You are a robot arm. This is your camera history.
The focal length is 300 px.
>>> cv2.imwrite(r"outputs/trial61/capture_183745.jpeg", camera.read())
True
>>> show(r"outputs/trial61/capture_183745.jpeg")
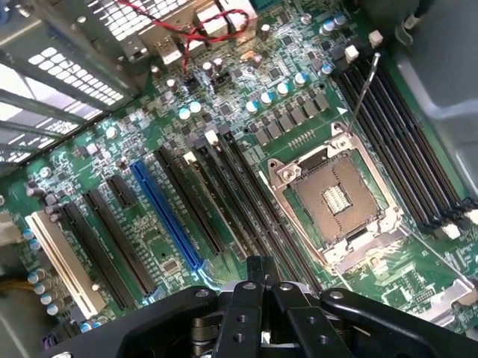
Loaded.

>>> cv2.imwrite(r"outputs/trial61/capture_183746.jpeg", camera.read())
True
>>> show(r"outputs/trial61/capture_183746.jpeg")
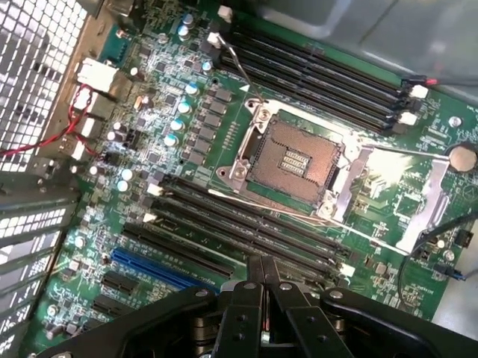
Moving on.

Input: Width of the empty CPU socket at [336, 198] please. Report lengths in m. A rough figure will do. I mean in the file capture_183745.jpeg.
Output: 0.05
